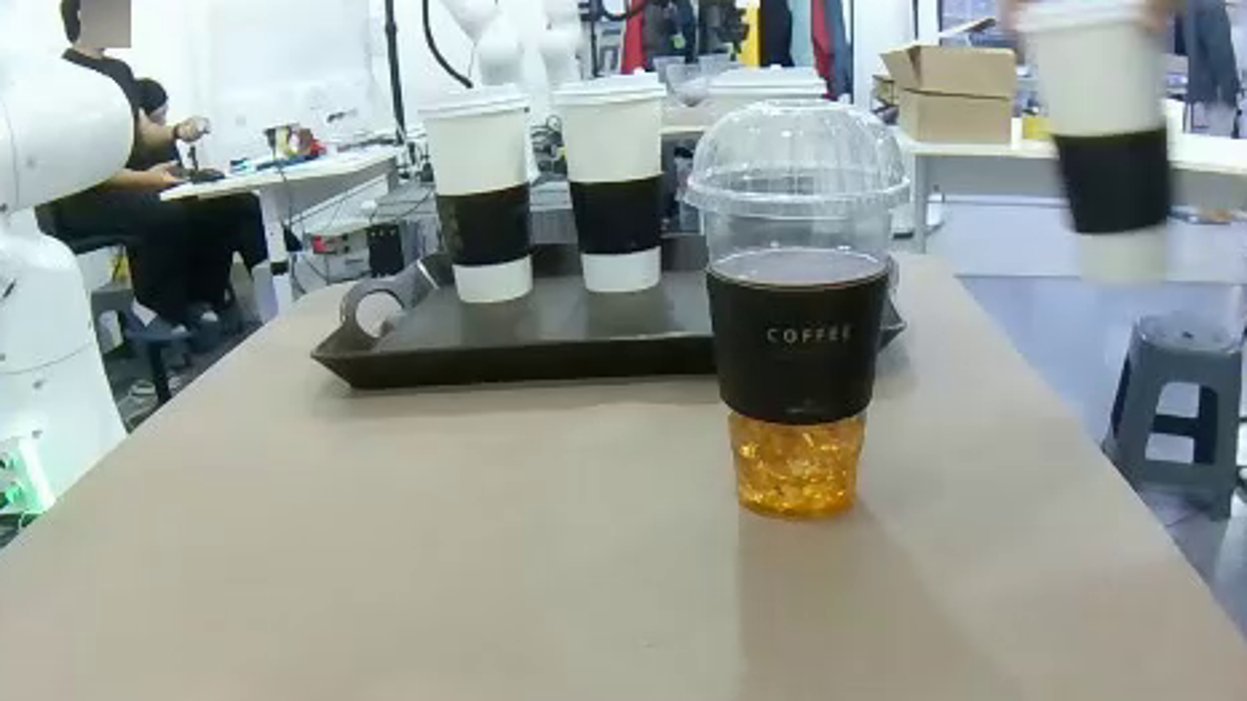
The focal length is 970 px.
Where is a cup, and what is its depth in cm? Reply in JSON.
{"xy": [477, 132], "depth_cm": 68.7}
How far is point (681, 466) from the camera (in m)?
0.488
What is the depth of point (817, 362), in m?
0.388
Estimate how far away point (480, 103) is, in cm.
68.5
